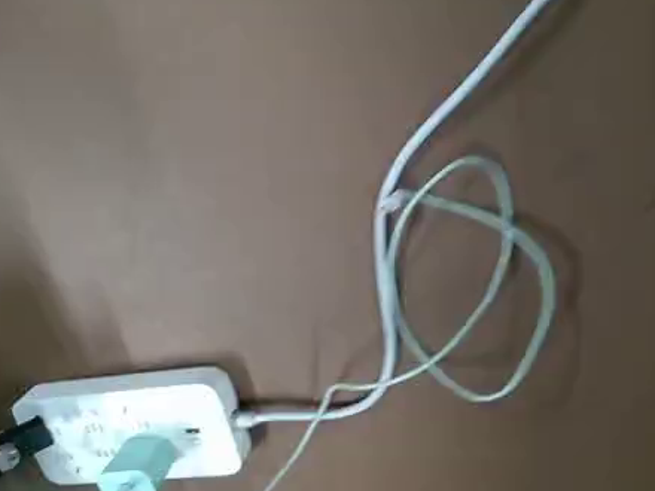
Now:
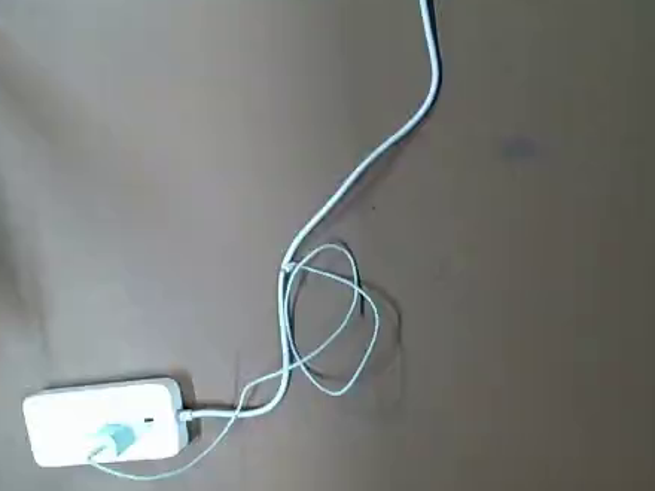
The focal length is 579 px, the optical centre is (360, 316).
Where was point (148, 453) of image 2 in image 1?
[197, 470]
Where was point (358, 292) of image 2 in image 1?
[509, 235]
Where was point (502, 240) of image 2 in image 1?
out of view
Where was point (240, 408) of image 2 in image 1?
[324, 407]
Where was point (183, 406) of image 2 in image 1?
[240, 405]
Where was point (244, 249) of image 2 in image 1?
[317, 170]
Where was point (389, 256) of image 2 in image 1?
[567, 174]
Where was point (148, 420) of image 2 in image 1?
[191, 431]
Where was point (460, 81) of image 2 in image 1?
out of view
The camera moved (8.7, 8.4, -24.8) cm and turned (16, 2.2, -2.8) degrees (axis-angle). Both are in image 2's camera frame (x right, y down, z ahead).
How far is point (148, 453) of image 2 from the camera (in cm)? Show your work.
Same point in image 1: (197, 470)
Lens distortion: small
With the camera's turn undone = (197, 470) rotated by (-16, -2.2, 2.8) degrees = (138, 655)
Shift in y = 655 - 453 = 202 px
Pixels from centre = 655 - 316 = 339 px
Depth = (focal length · move down - pixels from centre · move ahead) / shift = (579 · 8.4 - 339 · (-24.8)) / 202 = (4863.6 - (-8407.2)) / 202 = 13270.8 / 202 = 65.7 cm
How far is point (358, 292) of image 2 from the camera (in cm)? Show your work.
Same point in image 1: (509, 235)
Lens distortion: small
With the camera's turn undone = (509, 235) rotated by (-16, -2.2, 2.8) degrees = (485, 405)
Shift in x = 485 - 358 = 127 px
Pixels from centre = 485 - 360 = 125 px
Depth = (focal length · move right - pixels from centre · move ahead) / shift = (579 · 8.7 - 125 · (-24.8)) / 127 = (5037.3 - (-3100)) / 127 = 8137.3 / 127 = 64.1 cm
